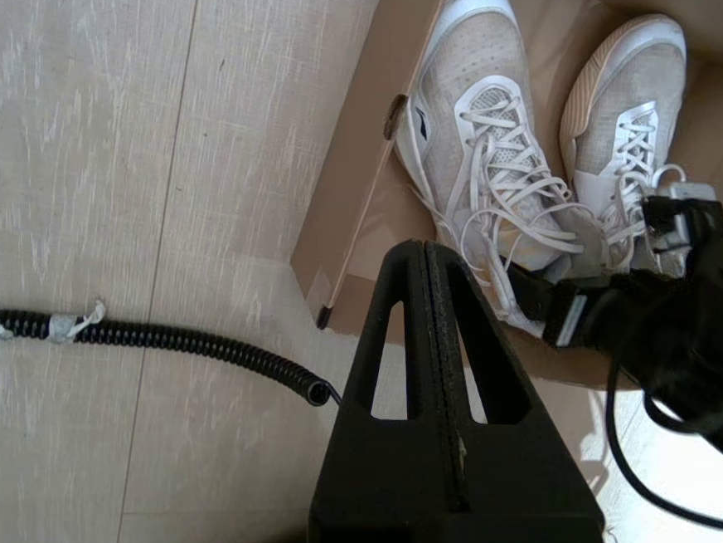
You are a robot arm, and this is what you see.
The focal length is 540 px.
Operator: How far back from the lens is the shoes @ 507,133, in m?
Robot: It's roughly 0.426 metres from the lens.
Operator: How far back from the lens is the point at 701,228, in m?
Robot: It's roughly 0.320 metres from the lens.
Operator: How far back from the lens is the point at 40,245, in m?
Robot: It's roughly 0.448 metres from the lens.
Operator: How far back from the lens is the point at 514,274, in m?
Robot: It's roughly 0.434 metres from the lens.
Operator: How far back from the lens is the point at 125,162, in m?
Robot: It's roughly 0.441 metres from the lens.
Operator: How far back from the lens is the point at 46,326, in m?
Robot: It's roughly 0.451 metres from the lens.
